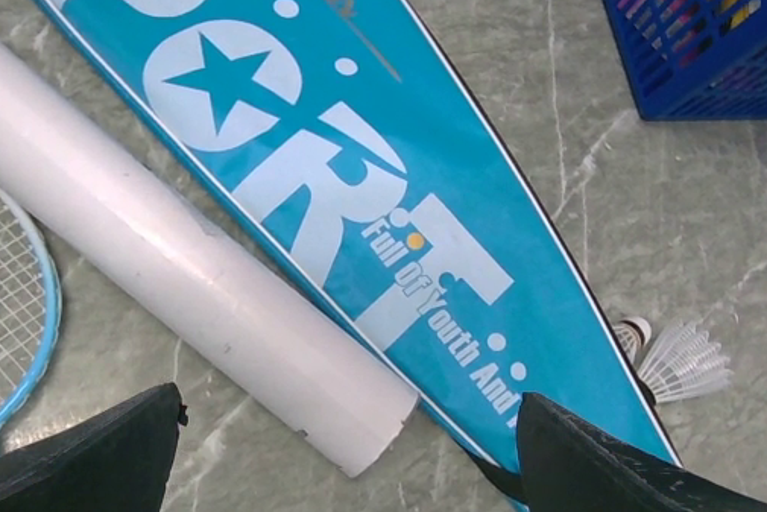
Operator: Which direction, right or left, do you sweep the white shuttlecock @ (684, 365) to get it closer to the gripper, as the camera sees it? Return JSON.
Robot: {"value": "left"}
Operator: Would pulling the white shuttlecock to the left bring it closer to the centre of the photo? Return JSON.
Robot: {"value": "yes"}
